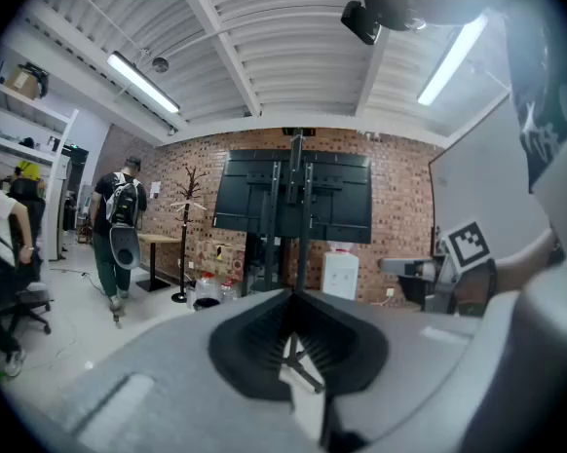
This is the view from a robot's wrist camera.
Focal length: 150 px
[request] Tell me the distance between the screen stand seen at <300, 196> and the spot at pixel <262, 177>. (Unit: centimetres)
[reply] approx. 28 centimetres
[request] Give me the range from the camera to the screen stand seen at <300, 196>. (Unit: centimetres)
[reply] approx. 94 centimetres
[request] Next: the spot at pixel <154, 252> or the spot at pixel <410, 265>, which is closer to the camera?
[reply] the spot at pixel <410, 265>
